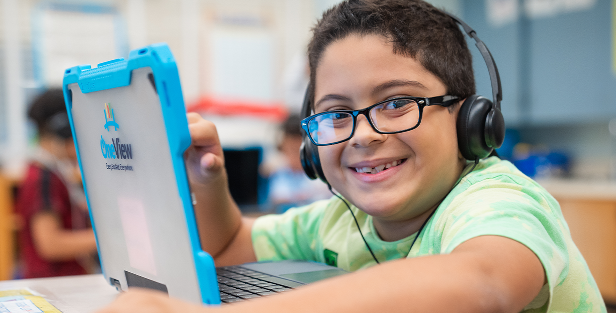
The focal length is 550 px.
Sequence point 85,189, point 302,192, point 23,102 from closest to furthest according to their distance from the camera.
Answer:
point 85,189, point 302,192, point 23,102

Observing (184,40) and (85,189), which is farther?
(184,40)

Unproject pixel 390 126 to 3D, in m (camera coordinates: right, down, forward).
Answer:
(0.10, -0.04, 0.68)

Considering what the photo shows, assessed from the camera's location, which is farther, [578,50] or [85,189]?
[578,50]

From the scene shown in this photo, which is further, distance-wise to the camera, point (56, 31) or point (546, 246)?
point (56, 31)

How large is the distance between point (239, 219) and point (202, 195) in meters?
0.10

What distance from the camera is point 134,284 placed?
0.60 meters

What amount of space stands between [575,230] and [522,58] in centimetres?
112

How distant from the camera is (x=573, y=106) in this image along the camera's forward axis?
3105 millimetres

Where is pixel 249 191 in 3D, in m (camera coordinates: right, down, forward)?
(-0.25, 0.15, 2.37)

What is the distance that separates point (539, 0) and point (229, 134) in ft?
6.70

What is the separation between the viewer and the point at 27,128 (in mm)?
3615

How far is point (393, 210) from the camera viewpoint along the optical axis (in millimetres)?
682

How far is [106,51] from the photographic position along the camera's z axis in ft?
12.6

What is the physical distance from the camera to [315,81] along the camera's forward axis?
823mm

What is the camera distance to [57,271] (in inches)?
75.5

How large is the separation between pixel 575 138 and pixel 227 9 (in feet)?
8.34

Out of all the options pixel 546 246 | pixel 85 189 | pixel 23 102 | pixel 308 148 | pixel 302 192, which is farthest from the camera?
pixel 23 102

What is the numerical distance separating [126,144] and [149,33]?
3.61m

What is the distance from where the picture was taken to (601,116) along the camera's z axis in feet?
9.98

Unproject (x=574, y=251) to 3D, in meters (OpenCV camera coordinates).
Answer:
(0.30, 0.11, 0.63)

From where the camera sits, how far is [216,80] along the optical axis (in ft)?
13.4

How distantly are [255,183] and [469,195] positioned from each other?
5.99ft
